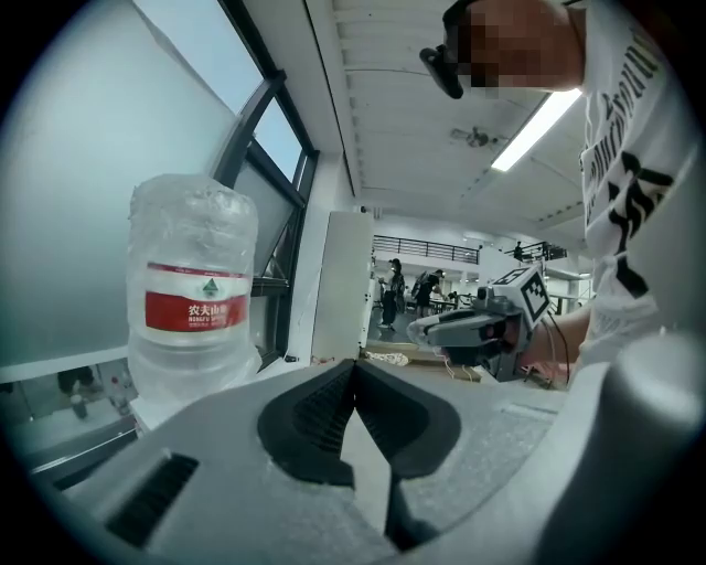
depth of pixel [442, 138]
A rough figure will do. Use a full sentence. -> Measured from the camera, pixel [442, 138] is 1.4 meters away.
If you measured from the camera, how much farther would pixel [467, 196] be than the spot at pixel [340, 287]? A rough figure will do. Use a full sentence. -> The additional distance from the camera to pixel [467, 196], beyond the spot at pixel [340, 287], is 0.8 meters.
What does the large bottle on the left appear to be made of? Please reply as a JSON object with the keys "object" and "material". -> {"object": "large bottle", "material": "clear plastic"}
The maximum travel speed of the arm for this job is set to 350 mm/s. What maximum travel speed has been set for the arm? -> 350 mm/s.
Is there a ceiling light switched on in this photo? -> Yes, a ceiling light is switched on.
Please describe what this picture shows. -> A wide-angle view past a gripper's dark jaws shows a large clear bottle with a red and white label beside a window, a person in a white shirt holding another gripper device on the right, and other people in the background of a bright indoor space.
